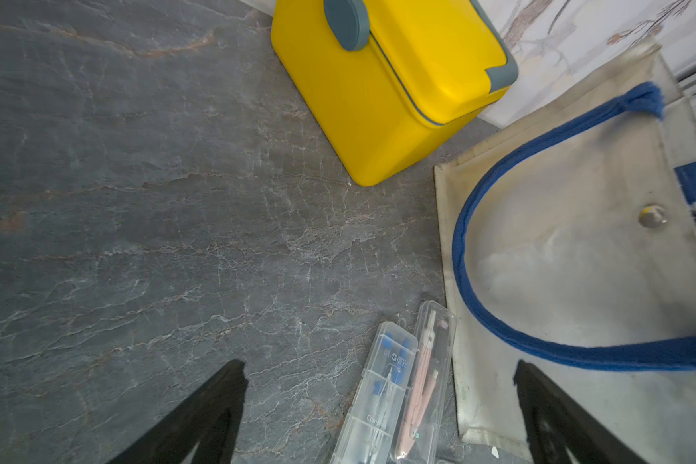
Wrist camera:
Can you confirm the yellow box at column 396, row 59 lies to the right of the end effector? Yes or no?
yes

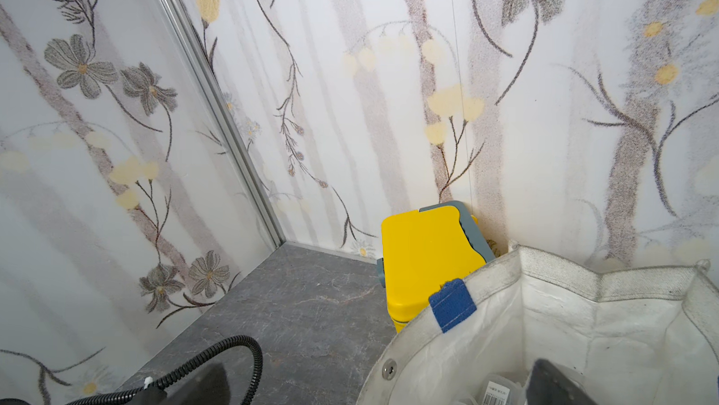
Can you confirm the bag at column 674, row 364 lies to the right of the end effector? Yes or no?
yes

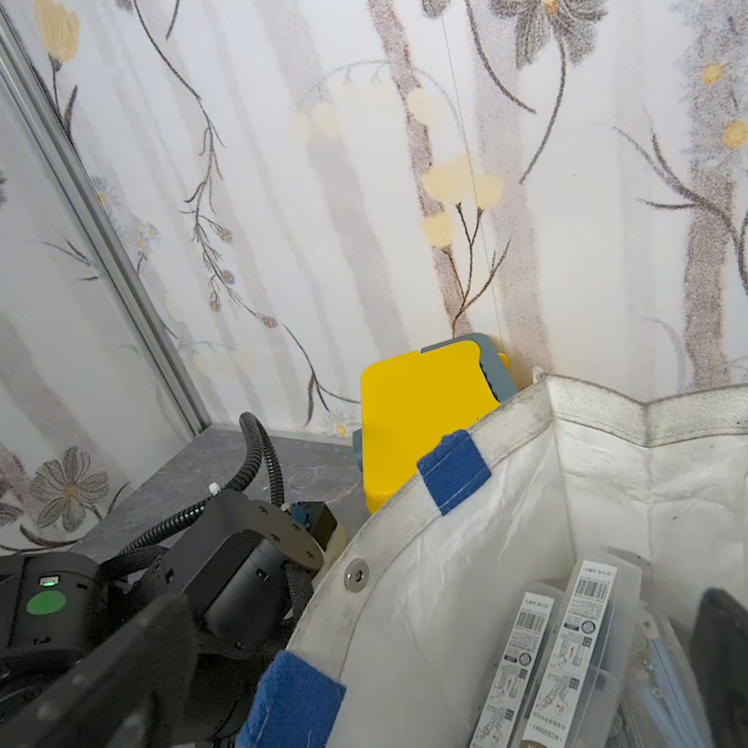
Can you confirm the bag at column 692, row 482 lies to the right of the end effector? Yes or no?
yes

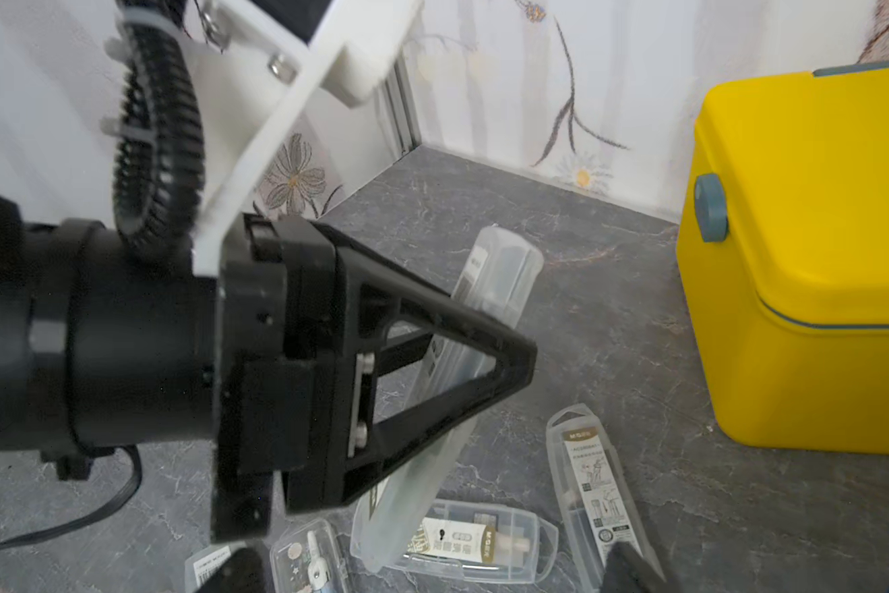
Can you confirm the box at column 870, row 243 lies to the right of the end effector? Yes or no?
yes

